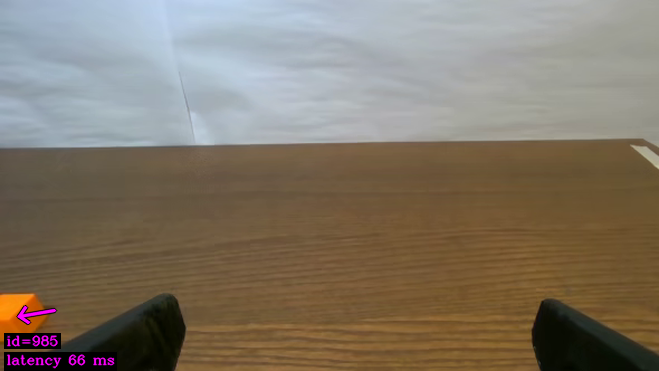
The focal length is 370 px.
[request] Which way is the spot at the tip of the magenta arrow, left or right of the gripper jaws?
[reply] Left
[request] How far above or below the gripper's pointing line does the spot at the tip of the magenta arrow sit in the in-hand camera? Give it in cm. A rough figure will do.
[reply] Down: 14 centimeters
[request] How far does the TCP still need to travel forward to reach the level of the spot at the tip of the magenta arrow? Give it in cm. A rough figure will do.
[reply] 14 centimeters
